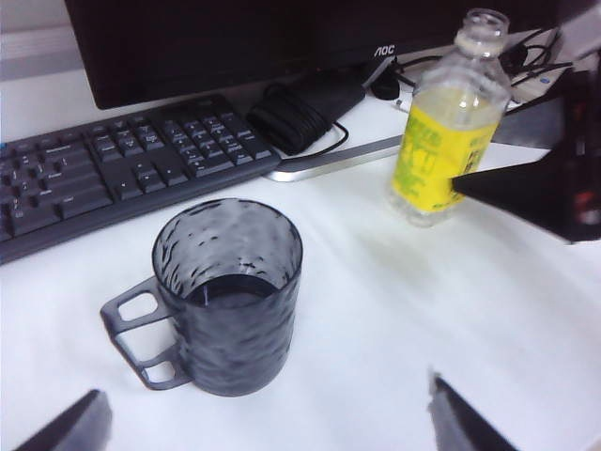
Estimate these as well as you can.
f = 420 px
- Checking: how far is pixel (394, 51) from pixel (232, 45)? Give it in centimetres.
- Roughly 17.4 cm in a straight line.
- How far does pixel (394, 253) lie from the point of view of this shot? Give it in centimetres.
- 35.6 cm or so.
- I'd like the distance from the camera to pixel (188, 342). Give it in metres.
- Around 0.226 m.
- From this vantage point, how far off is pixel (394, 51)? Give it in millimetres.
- Depth: 431 mm.
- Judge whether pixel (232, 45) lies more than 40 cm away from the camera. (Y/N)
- N
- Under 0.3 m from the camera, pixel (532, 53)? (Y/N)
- N
